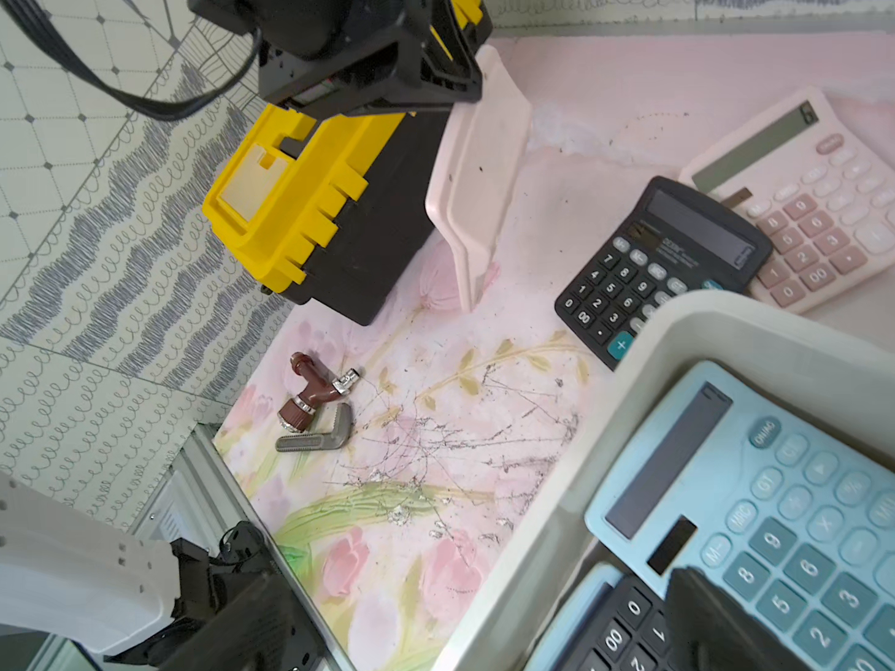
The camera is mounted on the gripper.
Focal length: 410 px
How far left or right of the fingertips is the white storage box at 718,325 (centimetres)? Right 12.6 centimetres.
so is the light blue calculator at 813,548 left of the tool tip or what No.
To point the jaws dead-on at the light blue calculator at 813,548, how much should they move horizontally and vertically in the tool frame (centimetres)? Right 16.6 centimetres; down 8.0 centimetres.
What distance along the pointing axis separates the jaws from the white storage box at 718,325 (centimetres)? 13.7 centimetres.
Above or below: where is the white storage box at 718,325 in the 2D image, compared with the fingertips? Above.
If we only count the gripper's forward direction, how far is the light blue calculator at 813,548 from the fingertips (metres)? 0.081 metres.
